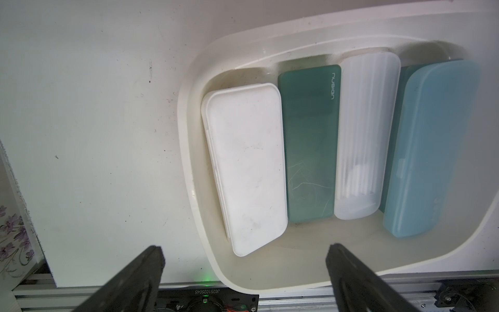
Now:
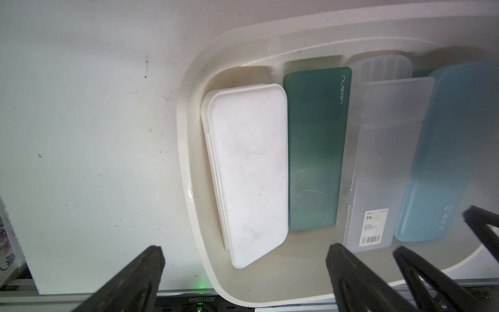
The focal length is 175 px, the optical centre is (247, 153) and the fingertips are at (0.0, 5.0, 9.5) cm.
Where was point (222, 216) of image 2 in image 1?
[222, 206]
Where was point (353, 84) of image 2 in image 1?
[343, 80]
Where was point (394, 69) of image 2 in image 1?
[383, 65]
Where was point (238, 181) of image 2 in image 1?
[237, 173]
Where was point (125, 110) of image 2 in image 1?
[132, 113]
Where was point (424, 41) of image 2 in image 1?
[407, 37]
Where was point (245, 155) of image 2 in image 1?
[242, 149]
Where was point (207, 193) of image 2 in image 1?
[209, 186]
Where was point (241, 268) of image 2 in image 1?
[242, 256]
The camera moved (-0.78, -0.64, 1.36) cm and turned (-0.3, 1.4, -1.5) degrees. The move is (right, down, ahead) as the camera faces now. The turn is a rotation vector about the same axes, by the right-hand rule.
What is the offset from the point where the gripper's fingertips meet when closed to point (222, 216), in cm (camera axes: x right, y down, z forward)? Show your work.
In image 1: (222, 206)
Lens distortion: small, but non-square pixels can throw off triangulation
Depth ≈ 20.2 cm
Right of the camera ≈ -3.0 cm
Down from the camera ≈ 6.8 cm
From the fingertips = (right, down, depth) - fingertips = (-3.0, 6.8, 20.2) - (0.0, 5.0, 9.5) = (-3.0, 1.8, 10.7) cm
Between the fingers? no
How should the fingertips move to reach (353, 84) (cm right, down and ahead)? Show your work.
In image 1: (343, 80)
Lens distortion: small
With the camera's turn undone = (343, 80) rotated by (0.3, -1.4, 1.5) degrees = (340, 82)
Shift in x = 340 - 353 = -13 px
Pixels from centre = 340 - 247 = 93 px
Depth = (focal length × move right - pixels from centre × move ahead) / shift = (175 × (-0.78) - 93 × 1.36) / (-13) = (-136.5 - 126.48) / (-13) = -262.98 / (-13) = 20.2 cm
Right of the camera ≈ 12.2 cm
Down from the camera ≈ -7.5 cm
From the fingertips = (right, down, depth) - fingertips = (12.2, -7.5, 20.2) - (0.0, 5.0, 9.5) = (12.2, -12.5, 10.7) cm
Between the fingers? no
